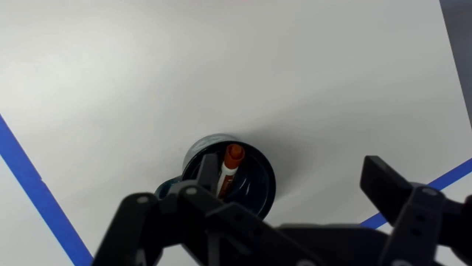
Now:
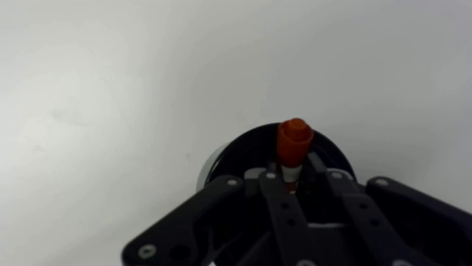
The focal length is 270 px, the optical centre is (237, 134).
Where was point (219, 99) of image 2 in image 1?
[204, 111]
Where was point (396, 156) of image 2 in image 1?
[332, 151]
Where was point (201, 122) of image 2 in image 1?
[190, 127]
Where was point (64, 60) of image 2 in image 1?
[95, 85]
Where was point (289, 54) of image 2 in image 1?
[257, 77]
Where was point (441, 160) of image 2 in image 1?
[367, 154]
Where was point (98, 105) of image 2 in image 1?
[120, 116]
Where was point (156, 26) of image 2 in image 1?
[158, 58]
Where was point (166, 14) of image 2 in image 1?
[165, 49]
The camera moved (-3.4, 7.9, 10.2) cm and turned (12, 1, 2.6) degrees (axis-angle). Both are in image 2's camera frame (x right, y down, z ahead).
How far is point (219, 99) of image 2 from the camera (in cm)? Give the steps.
In image 1: (204, 111)
Lens distortion: small
Without the rotation = (204, 111) rotated by (-12, -1, -2.6) degrees = (199, 169)
Parallax in y = 169 - 99 = 70 px
Pixels from centre = 169 - 134 = 35 px
Depth = (focal length * move down - pixels from centre * move ahead) / parallax = (270 * 7.9 - 35 * 10.2) / 70 = (2133 - 357) / 70 = 1776 / 70 = 25.4 cm
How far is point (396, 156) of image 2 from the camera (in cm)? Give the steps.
In image 1: (332, 151)
Lens distortion: small
Without the rotation = (332, 151) rotated by (-12, -1, -2.6) degrees = (332, 205)
Parallax in x = 332 - 396 = -64 px
Pixels from centre = 332 - 237 = 95 px
Depth = (focal length * move right - pixels from centre * move ahead) / parallax = (270 * (-3.4) - 95 * 10.2) / (-64) = (-918 - 969) / (-64) = -1887 / (-64) = 29.5 cm
